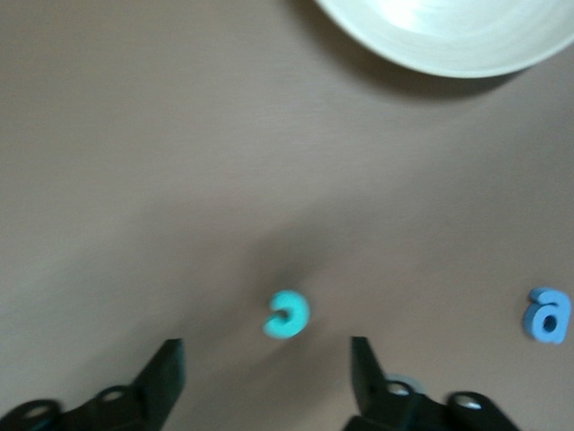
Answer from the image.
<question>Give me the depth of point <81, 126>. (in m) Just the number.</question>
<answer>0.191</answer>
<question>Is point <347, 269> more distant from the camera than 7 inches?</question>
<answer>Yes.</answer>
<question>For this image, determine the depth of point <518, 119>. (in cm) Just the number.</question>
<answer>21.6</answer>
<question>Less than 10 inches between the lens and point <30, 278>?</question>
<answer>Yes.</answer>
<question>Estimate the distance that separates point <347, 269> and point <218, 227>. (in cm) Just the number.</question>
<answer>8.2</answer>
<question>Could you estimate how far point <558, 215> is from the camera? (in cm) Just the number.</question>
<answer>22.4</answer>
